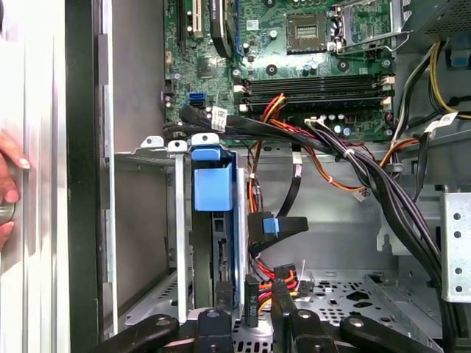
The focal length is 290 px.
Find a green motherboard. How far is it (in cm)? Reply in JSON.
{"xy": [280, 40], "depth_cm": 31.3}
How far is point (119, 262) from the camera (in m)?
0.218
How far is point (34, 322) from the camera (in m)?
0.367
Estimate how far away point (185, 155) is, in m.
0.187
